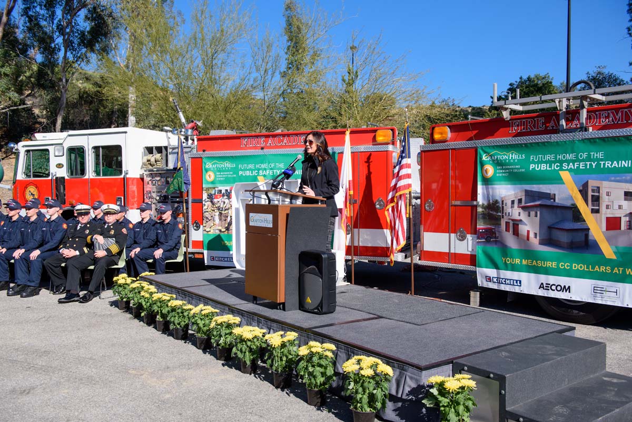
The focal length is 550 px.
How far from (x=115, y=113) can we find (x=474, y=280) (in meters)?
27.7

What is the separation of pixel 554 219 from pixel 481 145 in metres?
1.54

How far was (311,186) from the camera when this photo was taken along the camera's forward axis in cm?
652

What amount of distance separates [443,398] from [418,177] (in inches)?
290

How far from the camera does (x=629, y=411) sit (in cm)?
388

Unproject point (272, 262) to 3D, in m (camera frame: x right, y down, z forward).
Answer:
(-0.47, 0.55, 5.84)

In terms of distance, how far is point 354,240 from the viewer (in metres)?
9.38

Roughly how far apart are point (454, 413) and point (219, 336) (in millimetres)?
2954

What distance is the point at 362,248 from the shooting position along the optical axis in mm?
9305

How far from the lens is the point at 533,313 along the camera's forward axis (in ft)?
26.5

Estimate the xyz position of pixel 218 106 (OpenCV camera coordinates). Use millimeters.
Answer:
(-3900, -4163, 21781)

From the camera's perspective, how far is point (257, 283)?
6.18m

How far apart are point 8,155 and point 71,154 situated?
24384mm

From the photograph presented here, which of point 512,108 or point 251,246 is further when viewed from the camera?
point 512,108

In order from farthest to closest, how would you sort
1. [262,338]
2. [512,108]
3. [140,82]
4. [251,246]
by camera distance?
[140,82]
[512,108]
[251,246]
[262,338]

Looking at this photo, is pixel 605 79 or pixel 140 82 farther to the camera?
pixel 605 79

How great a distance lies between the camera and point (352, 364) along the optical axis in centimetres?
422

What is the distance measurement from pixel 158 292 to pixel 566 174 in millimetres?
6010

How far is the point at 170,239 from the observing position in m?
10.2

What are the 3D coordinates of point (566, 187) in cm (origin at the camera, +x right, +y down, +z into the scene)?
(330, -31, 718)

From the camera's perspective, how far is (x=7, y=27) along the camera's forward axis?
31.1 m

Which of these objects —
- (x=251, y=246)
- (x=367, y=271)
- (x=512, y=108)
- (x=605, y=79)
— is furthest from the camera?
(x=605, y=79)
